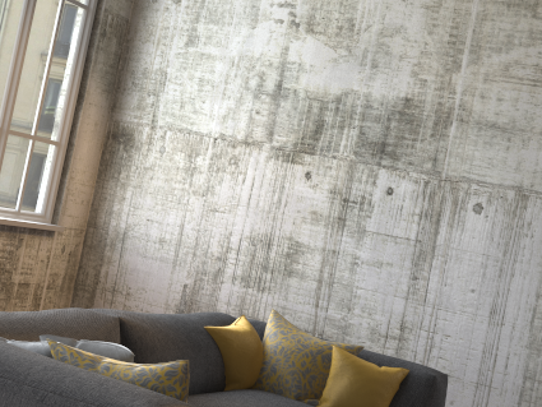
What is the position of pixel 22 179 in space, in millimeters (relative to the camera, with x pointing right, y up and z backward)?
(-1770, 171, -7928)

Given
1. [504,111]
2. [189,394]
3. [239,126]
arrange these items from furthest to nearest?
[239,126]
[504,111]
[189,394]

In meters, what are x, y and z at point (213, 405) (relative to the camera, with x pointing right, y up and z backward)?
(-0.23, -0.81, -4.56)

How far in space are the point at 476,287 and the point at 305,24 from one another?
2210mm

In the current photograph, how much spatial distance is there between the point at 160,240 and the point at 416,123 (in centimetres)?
209

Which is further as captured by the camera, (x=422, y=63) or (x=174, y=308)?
(x=174, y=308)

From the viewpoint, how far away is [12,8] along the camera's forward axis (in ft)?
24.4

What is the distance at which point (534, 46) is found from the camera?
24.9 ft

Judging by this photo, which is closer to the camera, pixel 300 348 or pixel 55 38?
pixel 300 348

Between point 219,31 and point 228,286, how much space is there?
6.24ft

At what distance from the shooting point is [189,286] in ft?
27.4

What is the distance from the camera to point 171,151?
850cm

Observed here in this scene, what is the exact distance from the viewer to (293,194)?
8.12 meters

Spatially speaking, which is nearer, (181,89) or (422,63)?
(422,63)

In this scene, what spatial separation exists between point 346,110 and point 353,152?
31 centimetres

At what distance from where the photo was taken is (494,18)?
770 centimetres

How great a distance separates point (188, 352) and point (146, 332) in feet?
0.95

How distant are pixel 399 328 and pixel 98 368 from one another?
185 inches

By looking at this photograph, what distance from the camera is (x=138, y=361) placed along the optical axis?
14.9 ft

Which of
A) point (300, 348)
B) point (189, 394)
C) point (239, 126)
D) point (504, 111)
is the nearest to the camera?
point (189, 394)

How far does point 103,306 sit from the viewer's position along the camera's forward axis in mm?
8597

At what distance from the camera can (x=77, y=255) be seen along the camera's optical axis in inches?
341

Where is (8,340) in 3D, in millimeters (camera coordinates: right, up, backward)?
(-822, -429, -3496)
